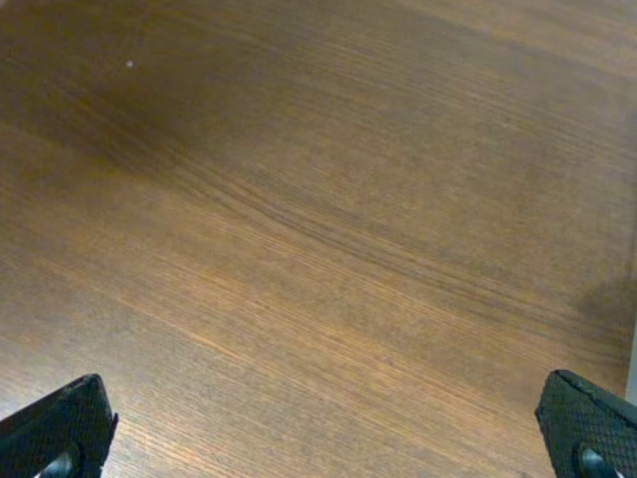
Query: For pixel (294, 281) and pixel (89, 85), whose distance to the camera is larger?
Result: That's pixel (89, 85).
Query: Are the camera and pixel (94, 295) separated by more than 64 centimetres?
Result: no
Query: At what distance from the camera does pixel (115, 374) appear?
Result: 33.4 centimetres or so.
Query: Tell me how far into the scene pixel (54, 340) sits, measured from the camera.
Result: I'd say 34.5 centimetres.
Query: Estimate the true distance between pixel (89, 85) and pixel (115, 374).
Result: Estimated: 27.5 centimetres.
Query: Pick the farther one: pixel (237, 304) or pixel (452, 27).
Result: Pixel (452, 27) is the more distant one.
